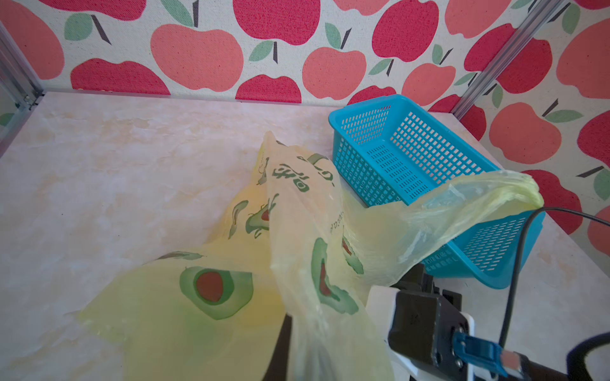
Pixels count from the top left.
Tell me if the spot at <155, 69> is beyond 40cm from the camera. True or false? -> true
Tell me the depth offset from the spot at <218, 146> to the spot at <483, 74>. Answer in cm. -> 27.1
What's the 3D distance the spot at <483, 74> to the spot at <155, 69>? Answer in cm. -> 96.3
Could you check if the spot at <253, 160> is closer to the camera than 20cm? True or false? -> false
